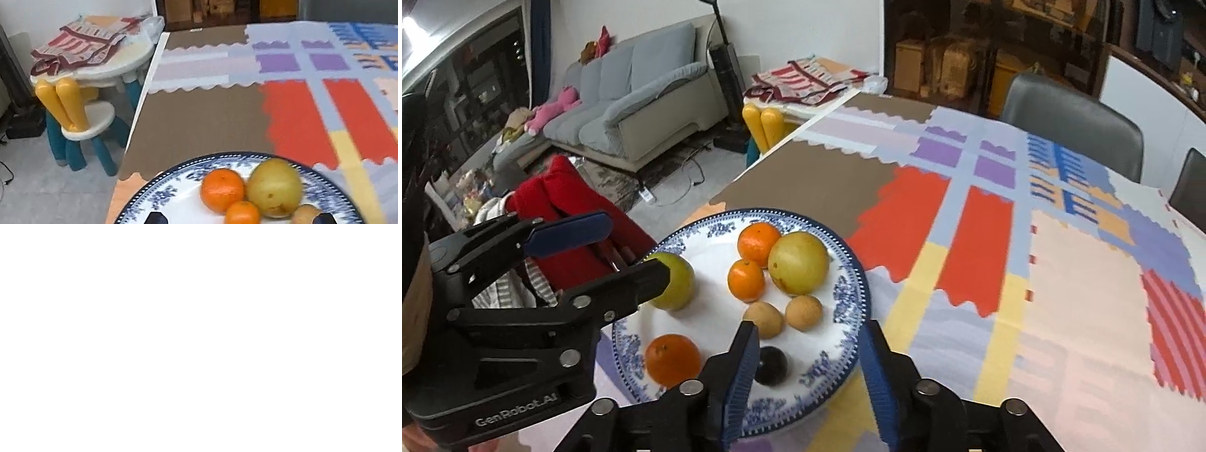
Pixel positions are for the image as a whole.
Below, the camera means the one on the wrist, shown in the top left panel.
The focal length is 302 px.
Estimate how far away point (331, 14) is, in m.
0.66
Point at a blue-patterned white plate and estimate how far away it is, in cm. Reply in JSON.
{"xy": [146, 201], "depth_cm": 26.1}
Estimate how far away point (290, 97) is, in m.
0.40
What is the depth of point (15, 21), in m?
1.31
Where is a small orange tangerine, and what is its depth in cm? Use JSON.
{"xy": [242, 222], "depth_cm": 22.6}
